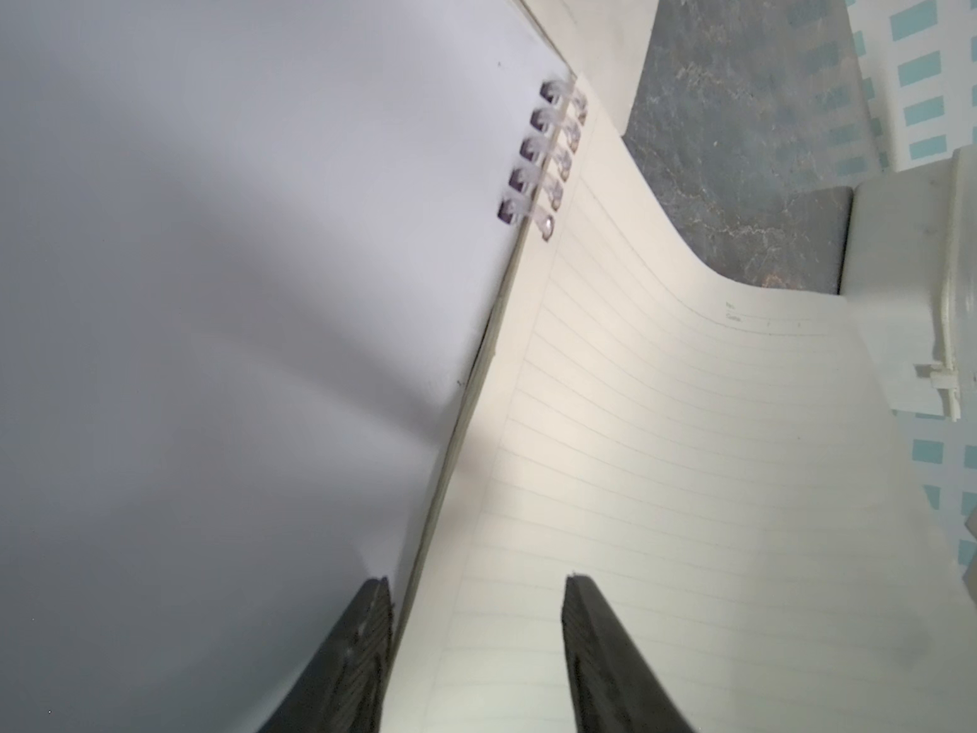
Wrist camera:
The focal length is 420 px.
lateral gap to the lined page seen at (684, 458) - 0.10 metres to the right
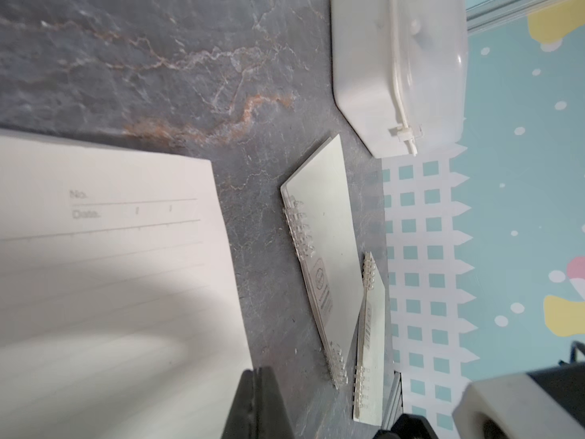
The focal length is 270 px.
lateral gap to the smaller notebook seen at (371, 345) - 0.17 metres to the right
